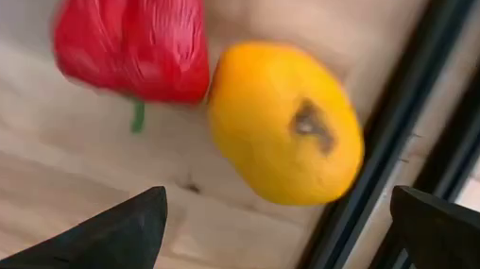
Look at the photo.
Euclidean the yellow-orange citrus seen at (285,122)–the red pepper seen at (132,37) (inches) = 2.7
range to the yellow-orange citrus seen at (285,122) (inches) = 5.2
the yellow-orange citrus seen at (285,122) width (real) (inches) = 3.4
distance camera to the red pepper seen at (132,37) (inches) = 4.4
